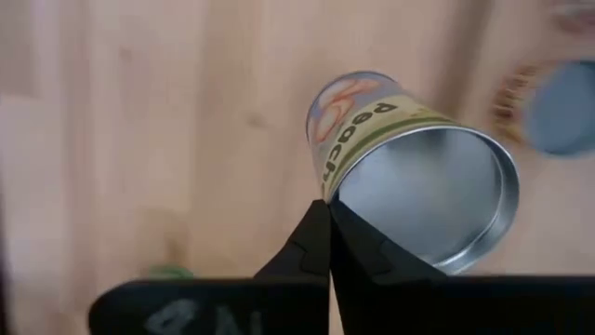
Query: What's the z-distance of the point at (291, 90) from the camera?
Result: 263 mm, roughly.
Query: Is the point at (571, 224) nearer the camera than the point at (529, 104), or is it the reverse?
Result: The point at (529, 104) sits closer.
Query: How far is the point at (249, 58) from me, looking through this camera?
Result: Around 256 mm.
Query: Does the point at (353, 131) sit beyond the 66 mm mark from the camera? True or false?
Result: True.
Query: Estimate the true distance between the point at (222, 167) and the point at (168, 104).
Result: Best guess: 73 mm.
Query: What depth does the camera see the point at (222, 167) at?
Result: The point at (222, 167) sits about 281 mm away.
